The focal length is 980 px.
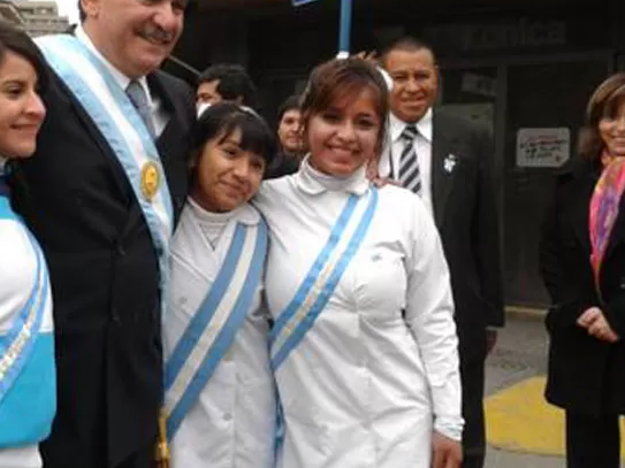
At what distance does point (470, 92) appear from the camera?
9989 mm

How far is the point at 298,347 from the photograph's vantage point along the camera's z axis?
2.67 metres

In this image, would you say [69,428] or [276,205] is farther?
[276,205]

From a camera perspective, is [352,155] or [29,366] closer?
[29,366]

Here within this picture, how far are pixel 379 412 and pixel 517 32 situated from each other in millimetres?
7655

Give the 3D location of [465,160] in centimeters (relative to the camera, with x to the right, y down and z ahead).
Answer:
(59, -28, 384)

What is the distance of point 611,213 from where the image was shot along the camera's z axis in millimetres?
3991

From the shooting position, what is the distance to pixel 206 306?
259cm

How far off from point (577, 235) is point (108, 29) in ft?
7.83

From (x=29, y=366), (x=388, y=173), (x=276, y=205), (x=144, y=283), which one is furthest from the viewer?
(x=388, y=173)

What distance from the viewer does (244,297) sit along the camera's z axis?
8.60ft

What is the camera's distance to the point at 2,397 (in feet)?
6.31

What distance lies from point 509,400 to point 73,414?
198 inches

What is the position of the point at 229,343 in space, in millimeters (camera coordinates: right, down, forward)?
(-221, 292, 2615)

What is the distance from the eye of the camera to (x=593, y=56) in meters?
9.37

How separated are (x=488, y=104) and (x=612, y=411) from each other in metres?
6.27

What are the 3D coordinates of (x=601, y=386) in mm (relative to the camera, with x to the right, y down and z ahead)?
(1128, 600, 3992)

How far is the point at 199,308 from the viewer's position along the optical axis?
259cm

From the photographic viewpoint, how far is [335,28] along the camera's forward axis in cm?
1069

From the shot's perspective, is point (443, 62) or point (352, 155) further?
point (443, 62)

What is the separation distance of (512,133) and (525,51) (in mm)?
806

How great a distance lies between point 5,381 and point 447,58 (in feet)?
28.4

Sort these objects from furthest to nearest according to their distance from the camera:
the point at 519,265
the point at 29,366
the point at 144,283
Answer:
the point at 519,265 → the point at 144,283 → the point at 29,366
